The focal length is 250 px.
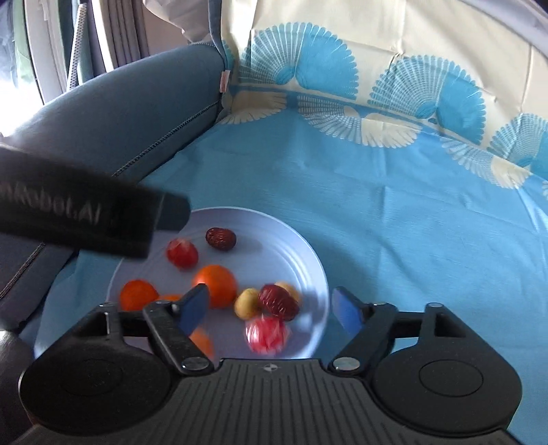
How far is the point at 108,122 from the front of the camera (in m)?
0.276

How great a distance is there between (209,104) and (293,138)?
0.198 metres

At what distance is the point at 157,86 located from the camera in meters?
0.346

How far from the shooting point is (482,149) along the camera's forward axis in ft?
1.288

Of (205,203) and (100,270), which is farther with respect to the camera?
(205,203)

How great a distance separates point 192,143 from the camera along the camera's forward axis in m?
0.420

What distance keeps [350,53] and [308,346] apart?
504mm

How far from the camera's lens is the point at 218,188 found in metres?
0.329

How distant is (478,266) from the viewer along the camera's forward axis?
234 millimetres

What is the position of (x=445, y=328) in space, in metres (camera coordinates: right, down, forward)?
(0.062, 0.036, 0.072)

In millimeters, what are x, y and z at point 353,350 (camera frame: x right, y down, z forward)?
(22, 34, 63)

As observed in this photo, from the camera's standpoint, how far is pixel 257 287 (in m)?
0.225

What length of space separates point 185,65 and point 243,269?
0.409m

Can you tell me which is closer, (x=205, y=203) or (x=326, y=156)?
(x=205, y=203)

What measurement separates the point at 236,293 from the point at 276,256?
5.3 cm

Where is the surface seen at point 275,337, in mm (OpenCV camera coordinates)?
(2, 79, 176)

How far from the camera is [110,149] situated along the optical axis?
0.285 m

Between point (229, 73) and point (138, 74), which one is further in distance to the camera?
point (229, 73)

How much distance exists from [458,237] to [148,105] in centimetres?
48.1

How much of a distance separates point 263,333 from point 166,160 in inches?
13.28

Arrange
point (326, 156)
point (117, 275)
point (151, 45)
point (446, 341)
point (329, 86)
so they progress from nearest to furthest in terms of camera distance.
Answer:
point (446, 341)
point (117, 275)
point (326, 156)
point (329, 86)
point (151, 45)

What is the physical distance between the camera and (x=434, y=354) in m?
0.054

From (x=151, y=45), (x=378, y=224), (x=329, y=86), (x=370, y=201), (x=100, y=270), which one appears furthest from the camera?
(x=151, y=45)
